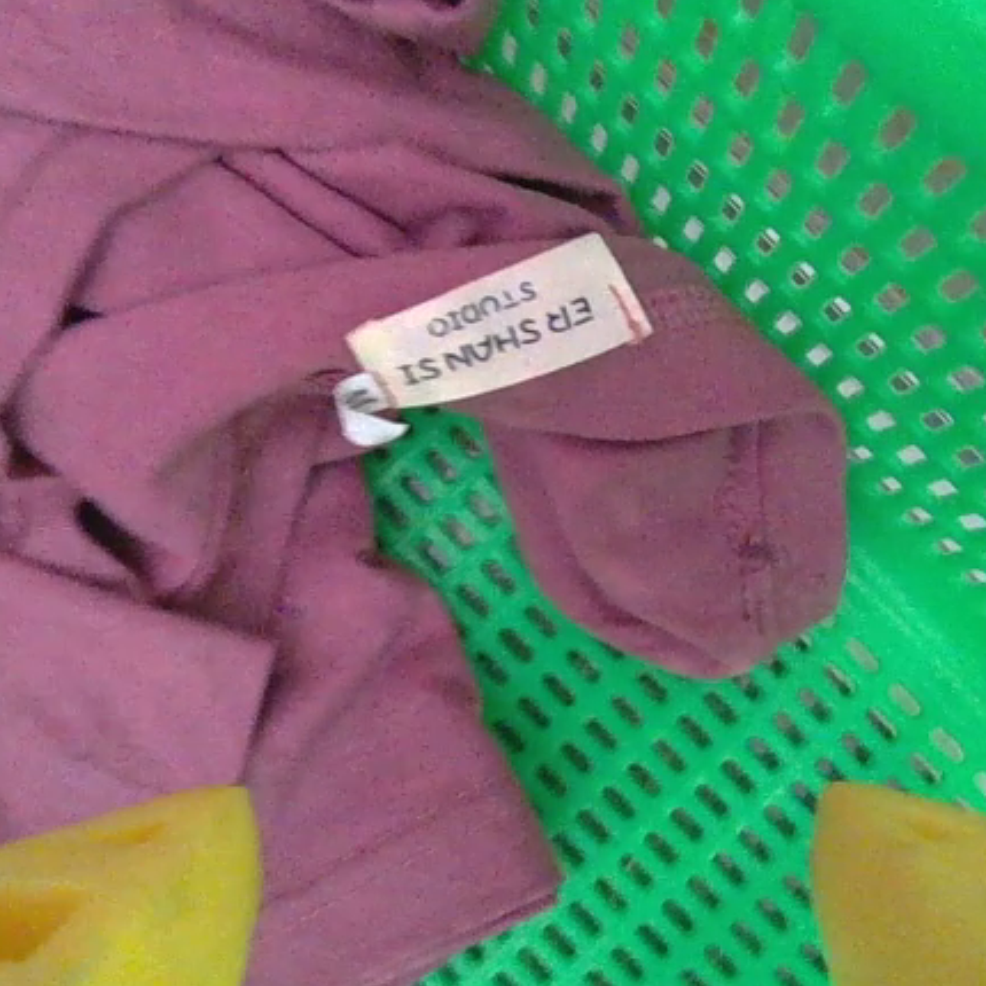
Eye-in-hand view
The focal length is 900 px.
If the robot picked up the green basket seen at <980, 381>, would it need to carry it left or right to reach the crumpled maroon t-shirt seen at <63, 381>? left
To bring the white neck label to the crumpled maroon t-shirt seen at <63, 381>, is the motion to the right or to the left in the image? left
